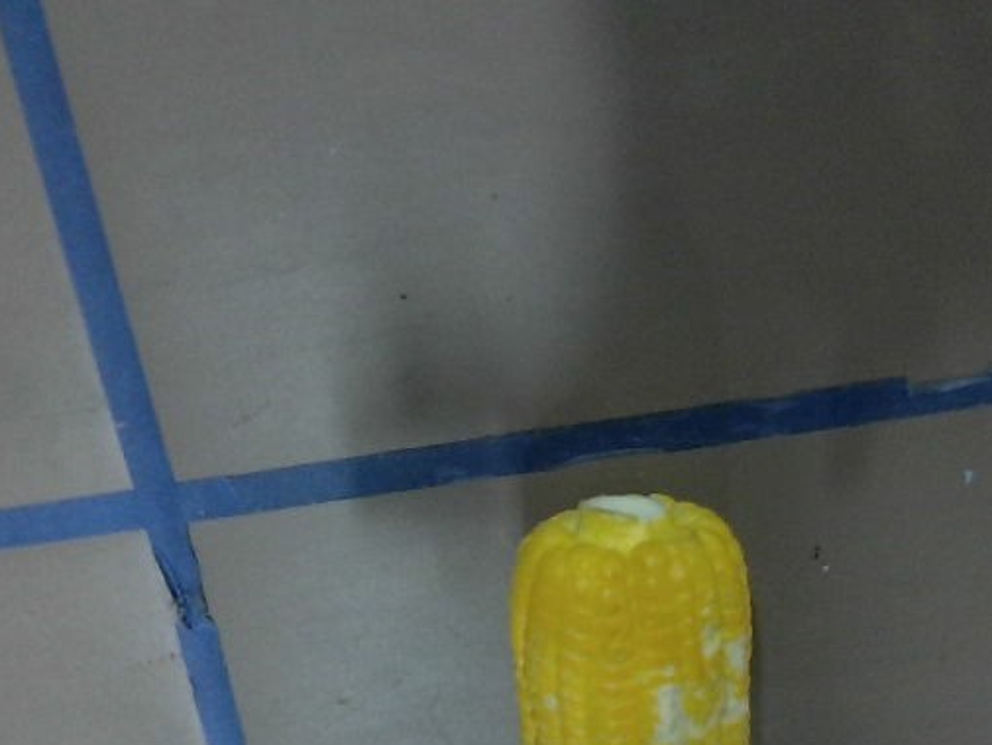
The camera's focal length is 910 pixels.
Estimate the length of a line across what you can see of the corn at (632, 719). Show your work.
Actual size: about 4.3 cm
Edges: (521, 719), (747, 719)
Apparent size = 747 - 521 = 226 px
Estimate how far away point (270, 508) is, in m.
0.193
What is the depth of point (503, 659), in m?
0.206
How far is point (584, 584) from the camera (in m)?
0.155
